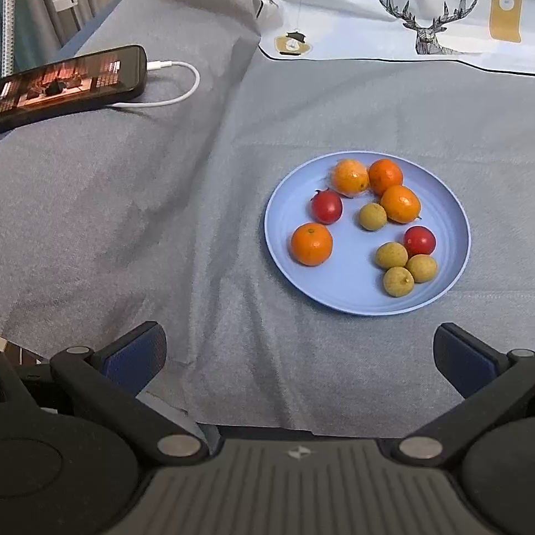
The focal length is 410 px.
Operator: check: width of the blue plate < 0.1 m?
Robot: No
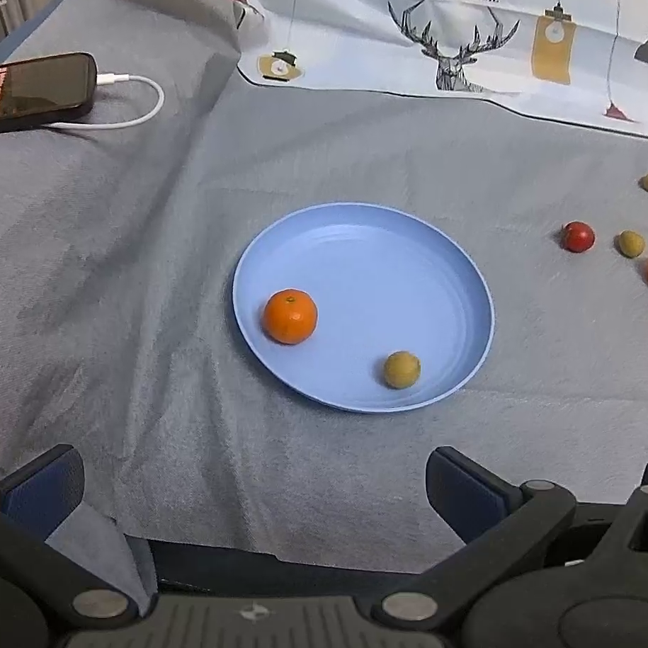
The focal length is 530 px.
Operator: check: width of the orange @ column 291, row 311 < 0.021 m?
Robot: No
